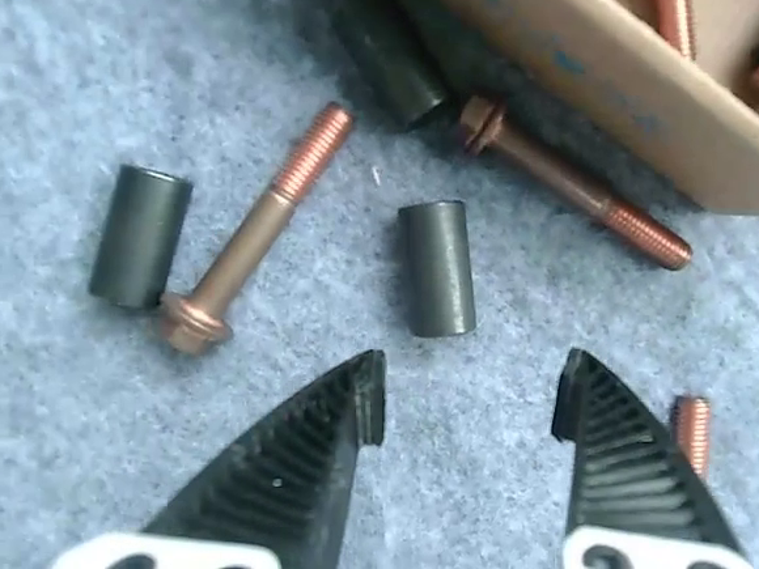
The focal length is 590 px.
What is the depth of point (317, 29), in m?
0.16
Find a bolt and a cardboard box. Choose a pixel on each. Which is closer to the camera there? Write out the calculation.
Bolt: pixel (193, 326), depth ≈ 14.7 cm
Cardboard box: pixel (556, 3), depth ≈ 11.6 cm
Depths: 11.6 < 14.7
Closer: cardboard box
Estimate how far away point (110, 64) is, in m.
0.16
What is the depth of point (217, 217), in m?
0.16
